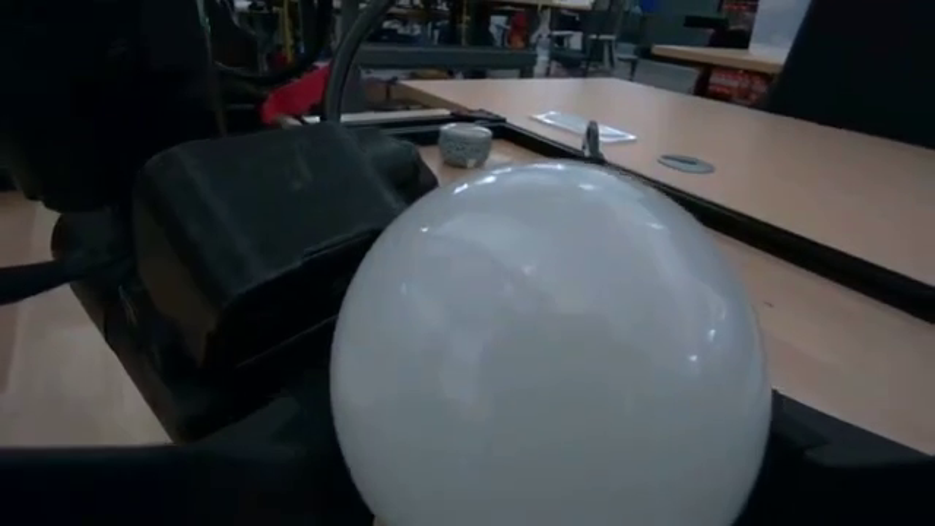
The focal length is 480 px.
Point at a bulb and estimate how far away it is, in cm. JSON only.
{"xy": [550, 385], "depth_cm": 5.5}
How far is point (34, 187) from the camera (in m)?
0.127
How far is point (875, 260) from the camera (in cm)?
41.7
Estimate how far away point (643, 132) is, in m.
0.791
